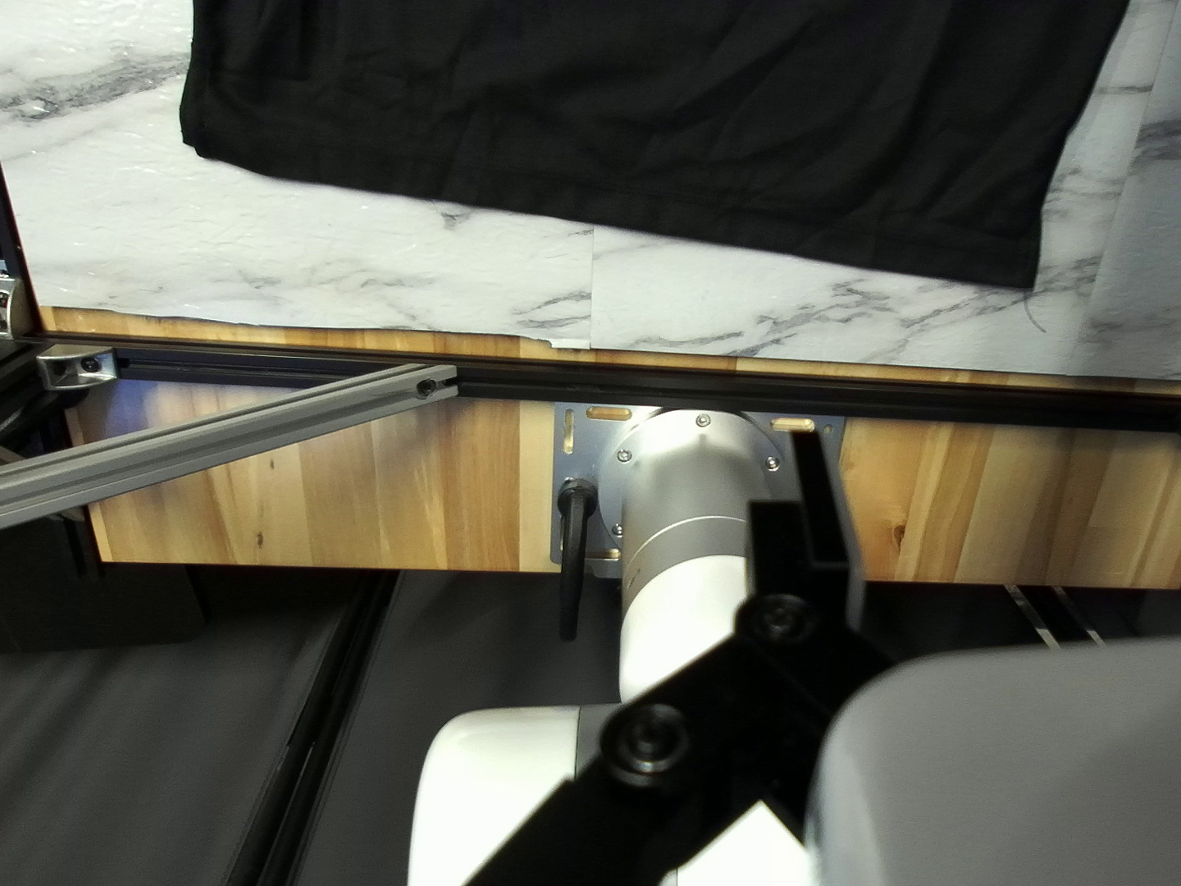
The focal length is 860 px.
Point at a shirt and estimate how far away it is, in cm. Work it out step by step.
Location: (648, 114)
Edge pixels: (188, 144), (1064, 144)
Apparent size = 1064 − 188 = 876 px
Physical size ≈ 47.1 cm
Depth = focal length × physical size ÷ apparent size = 860 × 47.1 ÷ 876 = 46.2 cm
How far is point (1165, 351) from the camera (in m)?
0.559
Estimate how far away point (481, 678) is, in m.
0.561
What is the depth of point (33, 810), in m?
0.497
